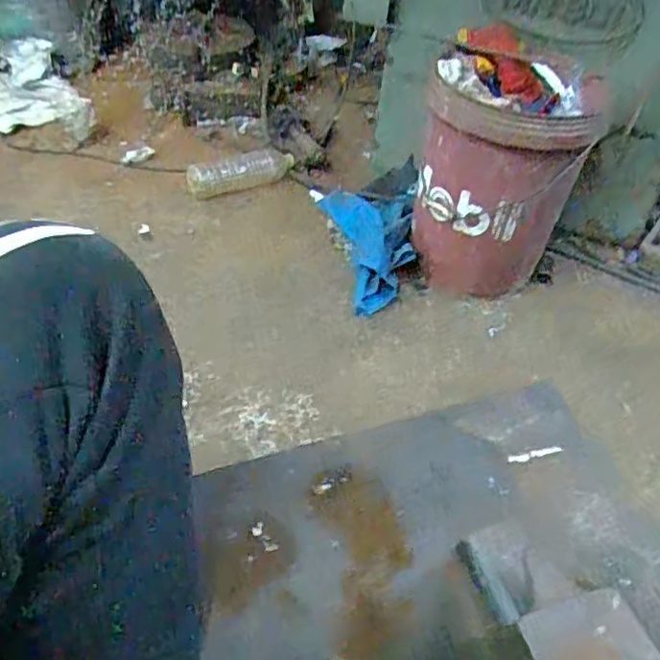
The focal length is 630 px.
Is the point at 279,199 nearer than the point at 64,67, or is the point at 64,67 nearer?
the point at 279,199

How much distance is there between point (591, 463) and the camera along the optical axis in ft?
1.684

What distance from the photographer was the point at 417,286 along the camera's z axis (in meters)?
1.173

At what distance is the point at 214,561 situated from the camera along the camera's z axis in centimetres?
42.4

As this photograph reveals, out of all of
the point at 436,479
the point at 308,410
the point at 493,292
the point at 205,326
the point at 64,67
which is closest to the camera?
the point at 436,479

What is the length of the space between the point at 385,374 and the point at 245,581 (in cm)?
64.4

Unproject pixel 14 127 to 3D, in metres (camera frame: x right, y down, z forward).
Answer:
(-0.723, -0.465, 1.442)

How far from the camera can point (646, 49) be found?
1.093 metres

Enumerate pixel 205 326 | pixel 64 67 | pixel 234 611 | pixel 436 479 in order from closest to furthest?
1. pixel 234 611
2. pixel 436 479
3. pixel 205 326
4. pixel 64 67

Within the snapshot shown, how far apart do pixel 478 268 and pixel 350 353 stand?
29.7 cm

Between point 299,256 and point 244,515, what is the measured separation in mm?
942

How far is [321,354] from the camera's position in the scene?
1.068 meters

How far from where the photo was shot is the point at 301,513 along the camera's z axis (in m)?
0.465

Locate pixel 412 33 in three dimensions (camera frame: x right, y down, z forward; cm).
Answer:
(15.7, -56.8, 120.1)

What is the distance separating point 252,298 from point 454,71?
2.013 ft

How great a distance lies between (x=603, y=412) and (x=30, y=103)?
140.6 centimetres

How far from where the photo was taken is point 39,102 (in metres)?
1.483

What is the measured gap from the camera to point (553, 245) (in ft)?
4.263

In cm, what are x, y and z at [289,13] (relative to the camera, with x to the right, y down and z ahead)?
(-12.2, -94.7, 188.3)

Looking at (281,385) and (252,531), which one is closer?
(252,531)

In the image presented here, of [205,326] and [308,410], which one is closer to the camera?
[308,410]

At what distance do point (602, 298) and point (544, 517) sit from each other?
847 millimetres

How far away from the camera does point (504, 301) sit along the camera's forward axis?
1.194 m
